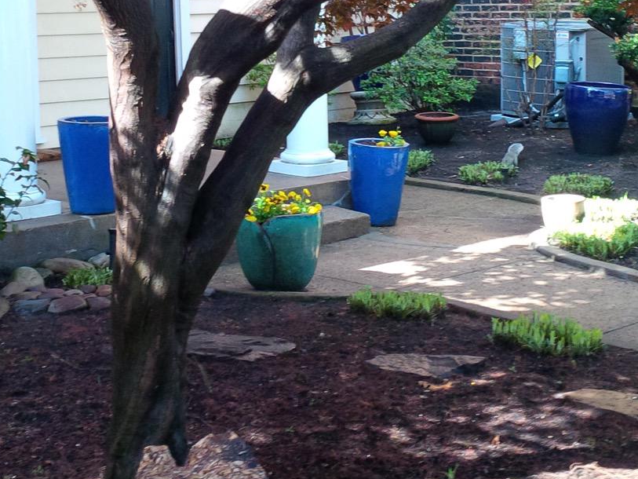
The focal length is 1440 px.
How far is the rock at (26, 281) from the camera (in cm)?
613.2
